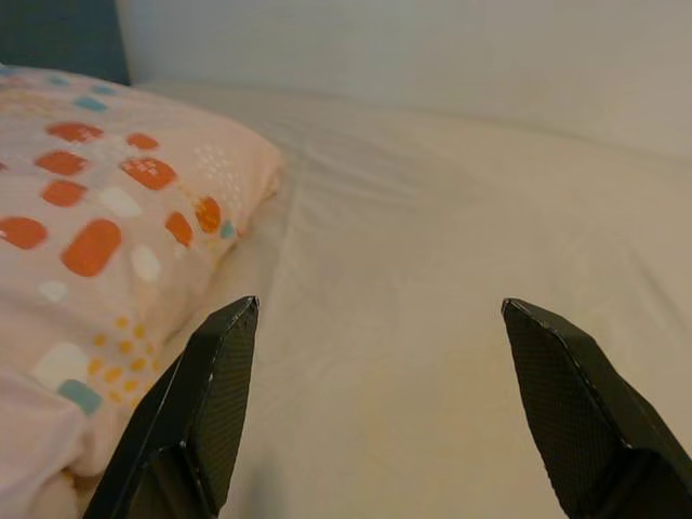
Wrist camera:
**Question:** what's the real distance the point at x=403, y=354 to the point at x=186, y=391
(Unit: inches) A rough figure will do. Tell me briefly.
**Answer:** Roughly 10 in in a straight line.

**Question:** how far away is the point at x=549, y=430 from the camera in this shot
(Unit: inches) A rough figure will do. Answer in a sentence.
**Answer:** That's 3 in.

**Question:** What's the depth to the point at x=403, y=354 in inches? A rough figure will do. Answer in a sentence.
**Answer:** I'd estimate 13 in.

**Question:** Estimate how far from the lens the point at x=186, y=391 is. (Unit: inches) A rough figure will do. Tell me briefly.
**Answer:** 3 in from the camera.

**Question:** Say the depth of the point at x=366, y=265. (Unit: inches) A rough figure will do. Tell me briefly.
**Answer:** Maybe 16 in.

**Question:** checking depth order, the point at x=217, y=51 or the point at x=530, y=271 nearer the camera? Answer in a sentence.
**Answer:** It's the point at x=530, y=271.

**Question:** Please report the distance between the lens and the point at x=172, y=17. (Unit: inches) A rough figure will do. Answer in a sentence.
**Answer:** The depth is 32 in.

